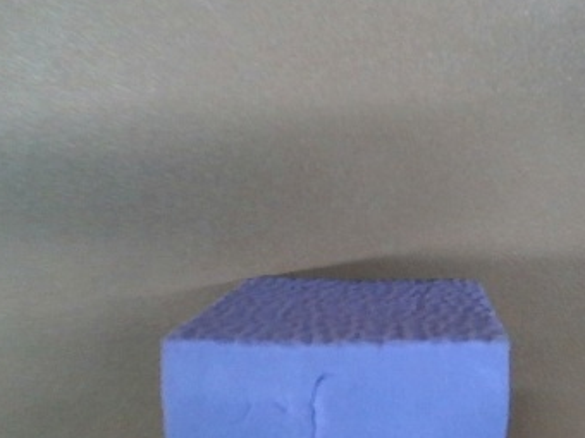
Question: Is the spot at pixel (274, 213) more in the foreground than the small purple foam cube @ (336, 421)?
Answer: No

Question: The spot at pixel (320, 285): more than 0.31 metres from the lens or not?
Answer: No

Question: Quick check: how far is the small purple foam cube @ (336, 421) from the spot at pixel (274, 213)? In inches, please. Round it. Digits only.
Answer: 3

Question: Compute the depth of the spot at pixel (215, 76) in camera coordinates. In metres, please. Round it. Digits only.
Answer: 0.16

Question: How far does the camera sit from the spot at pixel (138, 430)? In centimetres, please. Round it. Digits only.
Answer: 19

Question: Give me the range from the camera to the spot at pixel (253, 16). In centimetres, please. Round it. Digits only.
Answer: 16

